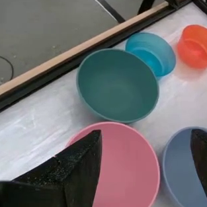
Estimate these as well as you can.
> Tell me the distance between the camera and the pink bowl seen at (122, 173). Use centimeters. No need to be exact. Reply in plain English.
About 37 cm from the camera.
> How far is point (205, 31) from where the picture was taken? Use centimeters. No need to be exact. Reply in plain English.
I'd estimate 55 cm.
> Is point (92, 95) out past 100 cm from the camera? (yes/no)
no
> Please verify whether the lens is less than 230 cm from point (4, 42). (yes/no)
yes
